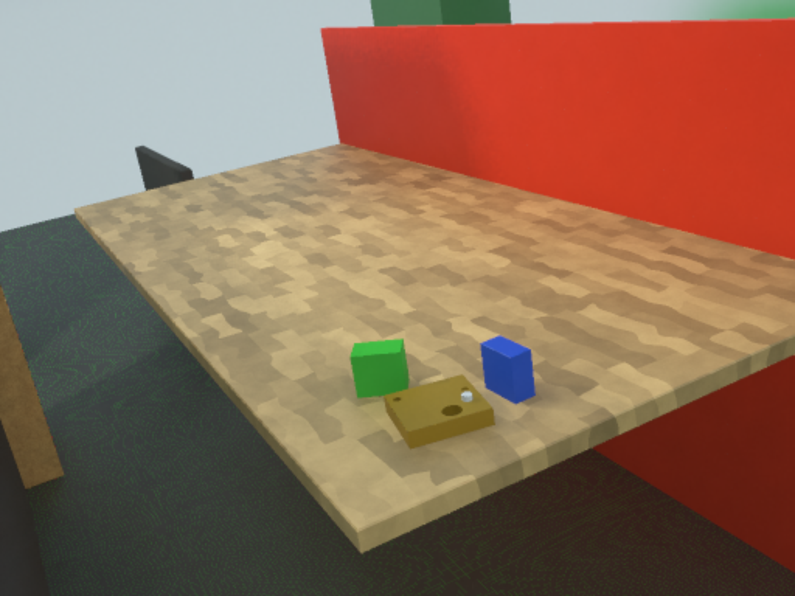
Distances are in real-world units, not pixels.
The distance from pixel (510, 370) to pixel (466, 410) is 7.7 centimeters.
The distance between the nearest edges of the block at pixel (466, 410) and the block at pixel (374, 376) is 3.1 centimeters.
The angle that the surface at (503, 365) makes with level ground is 89 deg.
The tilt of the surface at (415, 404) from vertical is 90 deg.
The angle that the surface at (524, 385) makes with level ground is 90 deg.
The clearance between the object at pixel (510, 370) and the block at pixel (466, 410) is 2.5 centimeters.
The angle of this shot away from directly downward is 69 deg.
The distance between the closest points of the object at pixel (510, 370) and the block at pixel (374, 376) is 10.3 centimeters.
